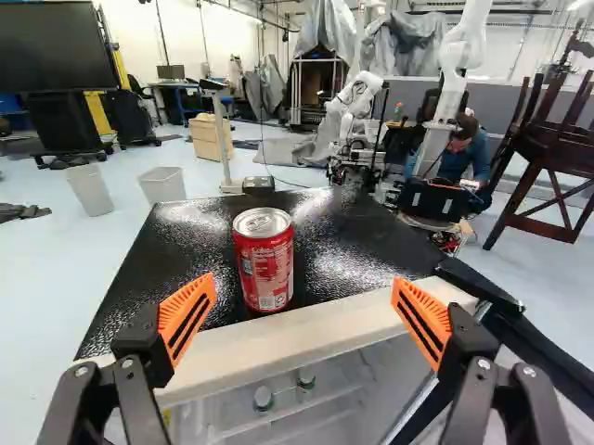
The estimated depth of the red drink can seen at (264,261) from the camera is 0.215 m.
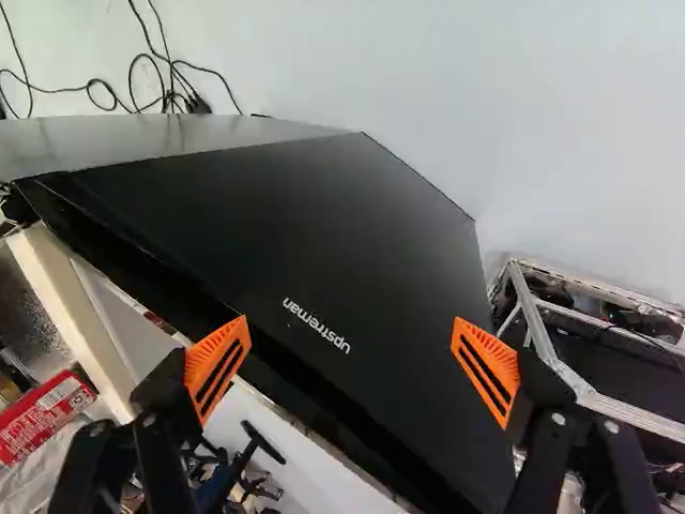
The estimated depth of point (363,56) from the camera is 0.718 m.
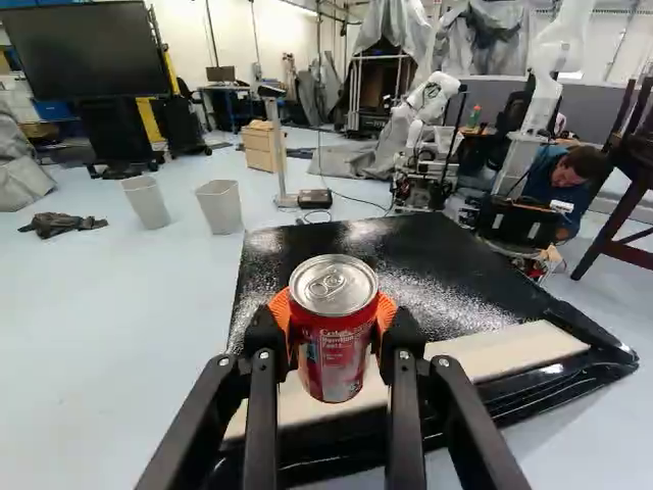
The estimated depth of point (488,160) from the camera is 2.389 m.
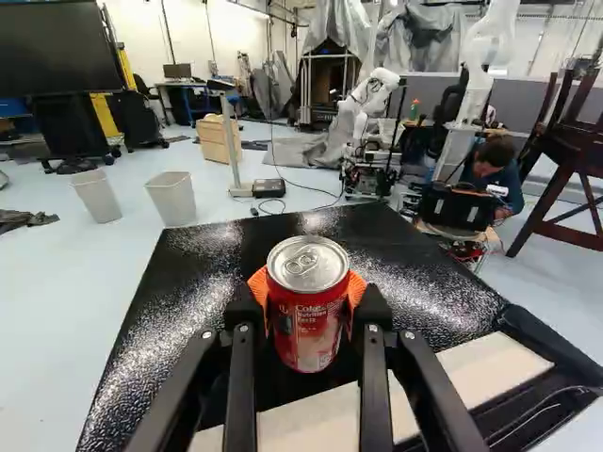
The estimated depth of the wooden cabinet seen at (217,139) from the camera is 3.101 m.
